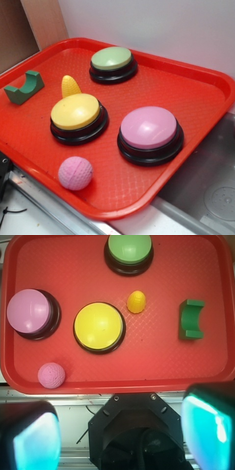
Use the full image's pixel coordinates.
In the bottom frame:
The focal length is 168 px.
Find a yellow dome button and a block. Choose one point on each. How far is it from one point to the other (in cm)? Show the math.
Yellow dome button: at (99, 326), depth: about 25.9 cm
Block: at (191, 318), depth: about 28.5 cm
Offset across the image: about 15.6 cm
Depth offset = 28.5 - 25.9 = 2.6 cm
Straight-line distance = sqrt(offset across the image^2 + depth offset^2) = sqrt(15.6^2 + 2.6^2) = 15.8 cm
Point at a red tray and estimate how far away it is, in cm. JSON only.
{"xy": [121, 384], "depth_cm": 28.4}
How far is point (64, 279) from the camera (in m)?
0.299
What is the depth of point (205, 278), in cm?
30.4
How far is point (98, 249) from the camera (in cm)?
30.2
